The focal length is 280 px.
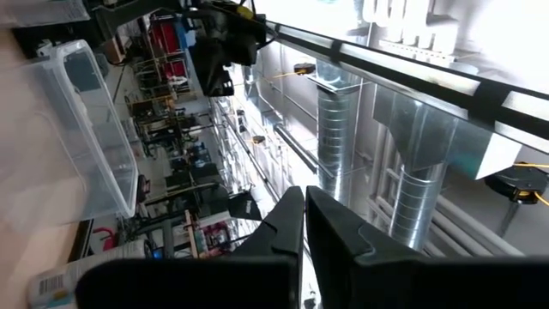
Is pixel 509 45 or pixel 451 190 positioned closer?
pixel 509 45

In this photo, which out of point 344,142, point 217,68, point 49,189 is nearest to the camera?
point 49,189

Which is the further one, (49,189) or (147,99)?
(147,99)

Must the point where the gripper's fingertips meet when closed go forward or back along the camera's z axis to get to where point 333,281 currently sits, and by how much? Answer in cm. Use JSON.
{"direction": "back", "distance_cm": 3.9}

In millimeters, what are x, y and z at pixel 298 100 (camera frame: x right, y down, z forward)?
(414, -810, 4341)

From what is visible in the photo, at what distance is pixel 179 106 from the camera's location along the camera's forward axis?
4.683 meters

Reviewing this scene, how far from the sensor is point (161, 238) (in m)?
3.588

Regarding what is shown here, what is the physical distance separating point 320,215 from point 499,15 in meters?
2.173

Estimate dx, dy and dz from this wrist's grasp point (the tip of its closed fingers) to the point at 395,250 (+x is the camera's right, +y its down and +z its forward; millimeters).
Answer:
(16, 2, -50)

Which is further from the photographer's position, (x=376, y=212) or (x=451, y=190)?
(x=376, y=212)

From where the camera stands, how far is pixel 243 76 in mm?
5250

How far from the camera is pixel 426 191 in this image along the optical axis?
6.644 feet

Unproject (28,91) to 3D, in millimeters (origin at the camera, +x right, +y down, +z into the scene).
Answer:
(-287, -73, 326)

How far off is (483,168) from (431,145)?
319mm

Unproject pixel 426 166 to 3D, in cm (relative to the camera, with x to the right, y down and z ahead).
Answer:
(104.4, 9.3, 187.9)

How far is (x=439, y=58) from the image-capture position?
6.249 ft

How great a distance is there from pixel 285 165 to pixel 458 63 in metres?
3.411

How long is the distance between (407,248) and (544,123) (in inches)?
48.67

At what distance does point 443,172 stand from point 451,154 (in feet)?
1.063

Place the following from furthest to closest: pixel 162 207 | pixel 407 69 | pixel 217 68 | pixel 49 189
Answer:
pixel 162 207, pixel 407 69, pixel 217 68, pixel 49 189

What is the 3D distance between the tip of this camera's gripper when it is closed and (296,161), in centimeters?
456.9

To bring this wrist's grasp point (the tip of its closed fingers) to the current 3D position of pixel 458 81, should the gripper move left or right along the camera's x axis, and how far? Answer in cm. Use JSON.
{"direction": "right", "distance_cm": 80.3}

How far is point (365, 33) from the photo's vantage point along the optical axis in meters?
2.515

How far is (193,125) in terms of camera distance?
189.16 inches

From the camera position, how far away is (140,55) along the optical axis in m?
4.257

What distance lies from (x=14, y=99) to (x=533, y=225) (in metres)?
2.621

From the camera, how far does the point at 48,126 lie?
34.5cm
